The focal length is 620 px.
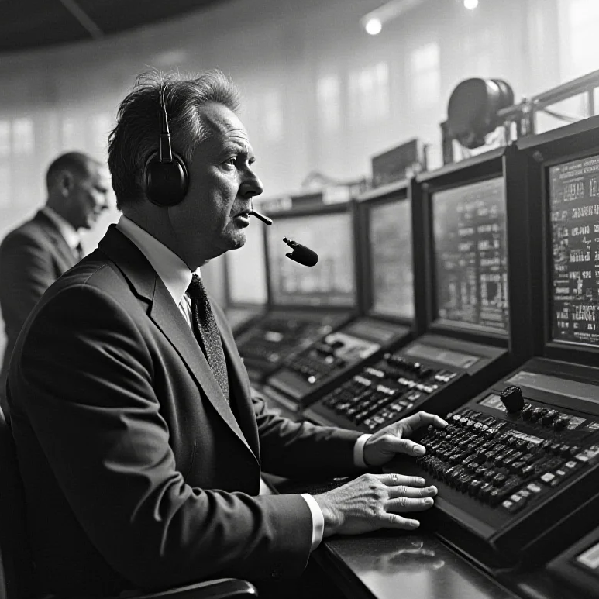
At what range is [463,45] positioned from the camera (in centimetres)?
288

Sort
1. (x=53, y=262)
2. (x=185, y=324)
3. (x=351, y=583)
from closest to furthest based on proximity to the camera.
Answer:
(x=351, y=583) → (x=185, y=324) → (x=53, y=262)

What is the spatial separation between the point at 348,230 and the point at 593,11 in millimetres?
1176

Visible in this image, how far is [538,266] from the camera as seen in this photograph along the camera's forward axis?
1.23 metres

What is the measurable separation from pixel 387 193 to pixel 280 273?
1.00 meters

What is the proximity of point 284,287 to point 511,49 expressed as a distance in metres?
1.42

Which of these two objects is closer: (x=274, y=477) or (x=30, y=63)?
(x=274, y=477)

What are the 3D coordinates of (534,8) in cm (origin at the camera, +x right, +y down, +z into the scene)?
(96, -119, 254)

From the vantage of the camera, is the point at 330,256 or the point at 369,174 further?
the point at 369,174

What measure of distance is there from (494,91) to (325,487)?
1007 millimetres

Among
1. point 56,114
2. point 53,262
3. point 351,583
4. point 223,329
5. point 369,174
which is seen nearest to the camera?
point 351,583

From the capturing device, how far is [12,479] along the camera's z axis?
912 mm

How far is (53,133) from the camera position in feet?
14.2

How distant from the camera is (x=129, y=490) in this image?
808 mm

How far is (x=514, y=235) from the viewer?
1273 millimetres

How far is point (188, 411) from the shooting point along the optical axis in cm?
99

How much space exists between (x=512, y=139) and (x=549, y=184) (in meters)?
0.26

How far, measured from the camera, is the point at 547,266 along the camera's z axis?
47.5 inches

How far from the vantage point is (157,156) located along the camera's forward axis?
1.07 metres

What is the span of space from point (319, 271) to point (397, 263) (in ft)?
2.16

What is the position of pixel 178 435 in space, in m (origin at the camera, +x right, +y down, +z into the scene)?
(-0.19, 0.21, 0.97)

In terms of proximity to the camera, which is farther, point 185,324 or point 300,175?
point 300,175

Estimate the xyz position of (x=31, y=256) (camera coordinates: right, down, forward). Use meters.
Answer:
(-1.04, -0.17, 2.41)
